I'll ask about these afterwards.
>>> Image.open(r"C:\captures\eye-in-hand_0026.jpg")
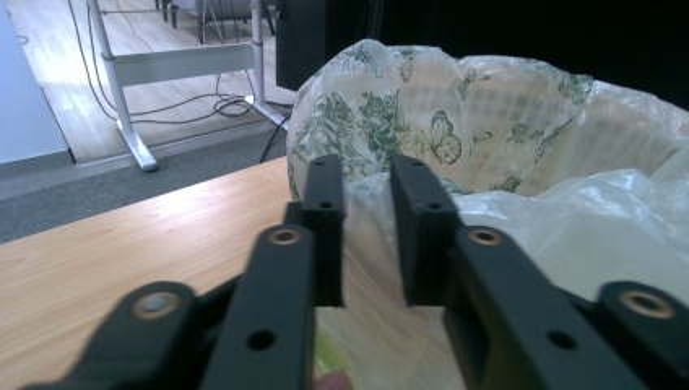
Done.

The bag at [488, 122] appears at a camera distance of 27.4 cm.
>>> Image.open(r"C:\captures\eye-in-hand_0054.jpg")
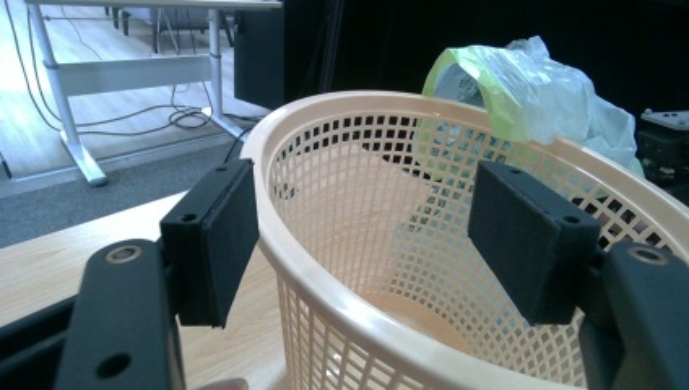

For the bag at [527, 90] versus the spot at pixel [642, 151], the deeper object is the spot at pixel [642, 151].
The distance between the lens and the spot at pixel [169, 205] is 53.3 cm.
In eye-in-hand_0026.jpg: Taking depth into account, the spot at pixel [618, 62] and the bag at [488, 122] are 101.7 cm apart.
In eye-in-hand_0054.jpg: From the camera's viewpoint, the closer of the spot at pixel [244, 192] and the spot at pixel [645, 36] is the spot at pixel [244, 192].
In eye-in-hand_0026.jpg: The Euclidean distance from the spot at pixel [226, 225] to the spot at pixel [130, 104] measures 204.3 cm.
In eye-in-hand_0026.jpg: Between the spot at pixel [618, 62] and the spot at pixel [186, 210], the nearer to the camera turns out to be the spot at pixel [186, 210].
